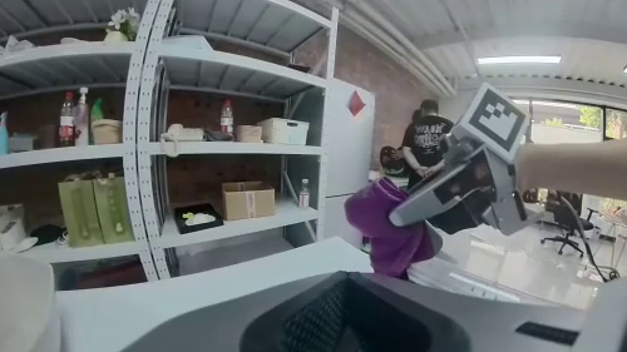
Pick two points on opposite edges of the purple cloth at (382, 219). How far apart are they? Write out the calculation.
Actual span ≈ 11.3 cm
Endpoints: (363, 187), (410, 265)
Apparent span = √((410 − 363)² + (265 − 187)²) = 91 px
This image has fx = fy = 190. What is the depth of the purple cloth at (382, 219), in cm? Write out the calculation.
Depth = focal length × actual span ÷ apparent span = 190 × 11.3 ÷ 91 = 23.6 cm
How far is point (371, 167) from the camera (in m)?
2.688
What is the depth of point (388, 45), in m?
2.213
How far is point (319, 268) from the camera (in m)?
0.366
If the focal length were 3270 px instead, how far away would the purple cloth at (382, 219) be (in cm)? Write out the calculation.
Depth = focal length × actual span ÷ apparent span = 3270 × 11.3 ÷ 91 = 406.1 cm
